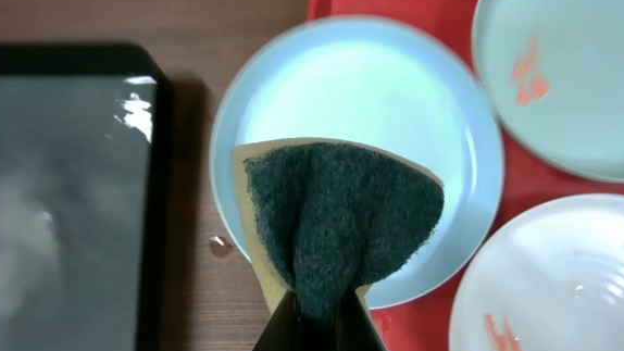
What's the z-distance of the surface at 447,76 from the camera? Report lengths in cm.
The camera sees the surface at 447,76 at a depth of 23.4 centimeters.
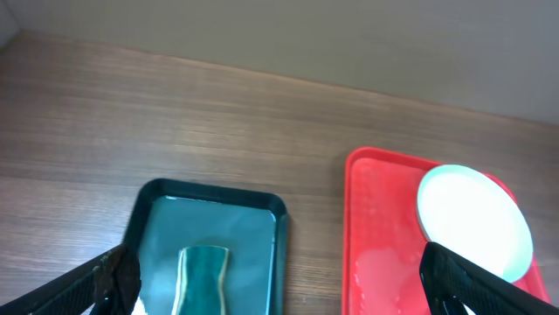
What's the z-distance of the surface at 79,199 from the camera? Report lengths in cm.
The camera sees the surface at 79,199 at a depth of 36.4 centimeters.
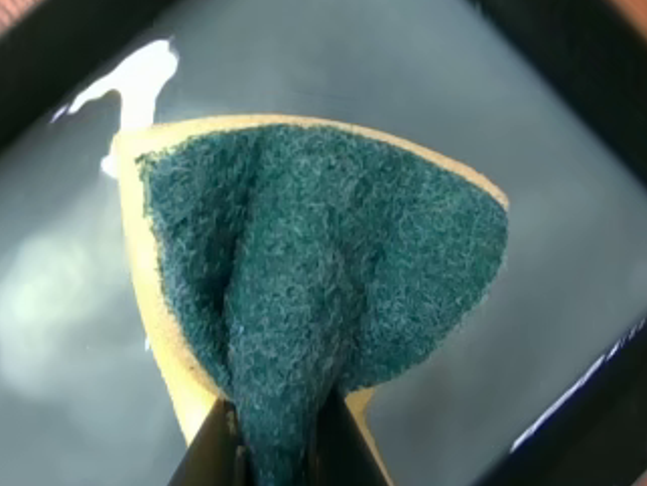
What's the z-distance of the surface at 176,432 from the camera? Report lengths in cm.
The camera sees the surface at 176,432 at a depth of 19.3 centimeters.
